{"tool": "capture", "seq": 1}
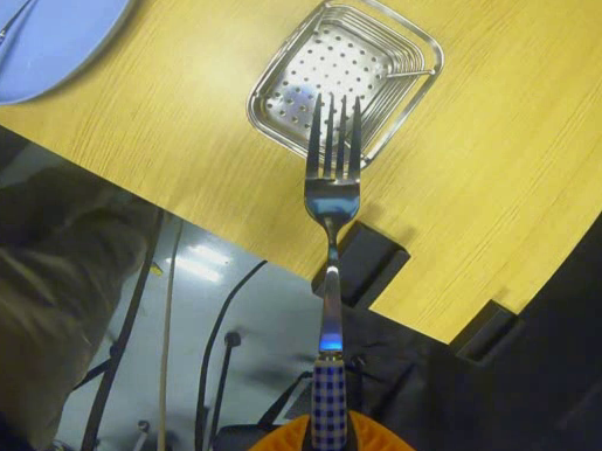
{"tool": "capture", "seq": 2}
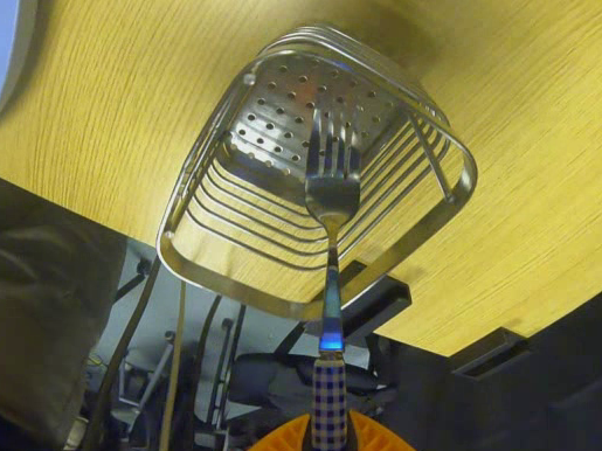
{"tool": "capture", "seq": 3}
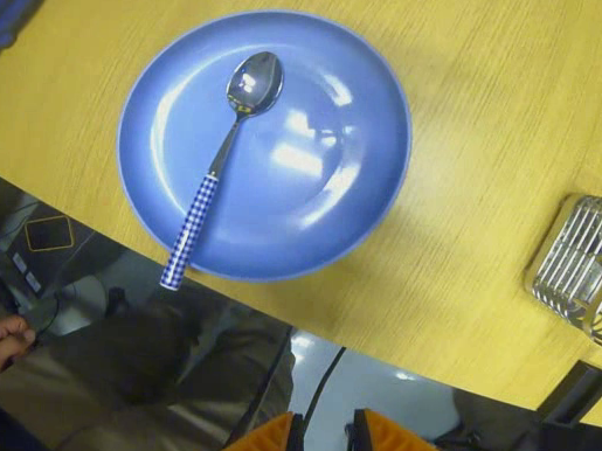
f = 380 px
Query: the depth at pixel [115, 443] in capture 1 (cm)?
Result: It's 143.4 cm away.
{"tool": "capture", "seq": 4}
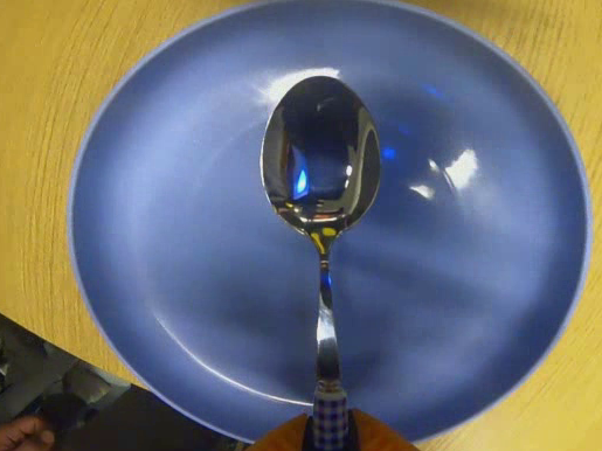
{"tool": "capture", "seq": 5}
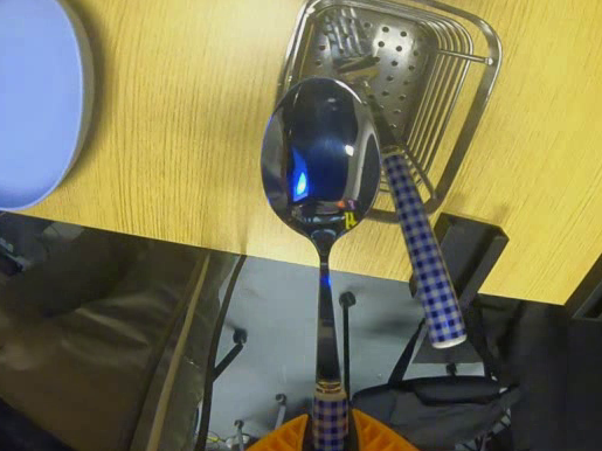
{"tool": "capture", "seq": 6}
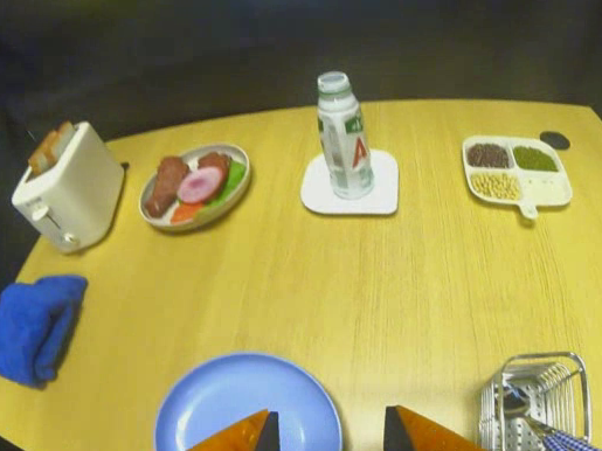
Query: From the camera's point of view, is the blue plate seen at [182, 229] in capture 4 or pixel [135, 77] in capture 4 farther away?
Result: The blue plate seen at [182, 229] in capture 4, by depth.
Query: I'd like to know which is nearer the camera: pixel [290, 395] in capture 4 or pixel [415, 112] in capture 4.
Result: Closer: pixel [415, 112] in capture 4
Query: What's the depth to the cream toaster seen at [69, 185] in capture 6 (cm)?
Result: Around 53.9 cm.
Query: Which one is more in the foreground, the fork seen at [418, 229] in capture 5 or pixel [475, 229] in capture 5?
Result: The fork seen at [418, 229] in capture 5, by the look of it.
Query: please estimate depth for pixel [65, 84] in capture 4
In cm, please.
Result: It's roughly 15.5 cm from the lens.
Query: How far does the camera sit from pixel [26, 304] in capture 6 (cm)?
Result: Estimated at 43.8 cm.
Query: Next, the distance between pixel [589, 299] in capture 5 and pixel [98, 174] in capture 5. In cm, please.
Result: They're about 45.8 cm apart.
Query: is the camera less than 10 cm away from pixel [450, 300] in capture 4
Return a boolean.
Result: false
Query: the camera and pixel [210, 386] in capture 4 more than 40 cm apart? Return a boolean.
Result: false
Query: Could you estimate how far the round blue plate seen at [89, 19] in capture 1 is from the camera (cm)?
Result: 23.3 cm from the camera.
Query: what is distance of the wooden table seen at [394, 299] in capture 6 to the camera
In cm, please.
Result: The depth is 42.7 cm.
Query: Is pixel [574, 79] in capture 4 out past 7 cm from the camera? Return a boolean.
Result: true
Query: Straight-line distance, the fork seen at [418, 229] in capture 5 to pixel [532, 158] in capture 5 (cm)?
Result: Around 16.8 cm, point to point.
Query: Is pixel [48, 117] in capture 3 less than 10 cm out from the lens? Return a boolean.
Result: false
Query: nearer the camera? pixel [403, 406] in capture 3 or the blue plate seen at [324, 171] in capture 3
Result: It looks like the blue plate seen at [324, 171] in capture 3 is nearer.
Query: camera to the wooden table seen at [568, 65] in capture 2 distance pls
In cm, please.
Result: I'd estimate 15.9 cm.
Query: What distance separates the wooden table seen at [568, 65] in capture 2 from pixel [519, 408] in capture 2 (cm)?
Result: approx 79.0 cm
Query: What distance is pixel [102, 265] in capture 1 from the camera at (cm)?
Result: I'd say 54.7 cm.
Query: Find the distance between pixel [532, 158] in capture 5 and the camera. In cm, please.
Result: Depth: 24.7 cm.
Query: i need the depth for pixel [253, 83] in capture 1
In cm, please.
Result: It's about 27.8 cm away.
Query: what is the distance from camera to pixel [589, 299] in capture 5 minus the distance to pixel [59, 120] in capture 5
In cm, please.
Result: Pixel [589, 299] in capture 5 is 4.7 cm farther back.
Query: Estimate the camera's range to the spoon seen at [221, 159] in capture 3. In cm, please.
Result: 25.8 cm from the camera.
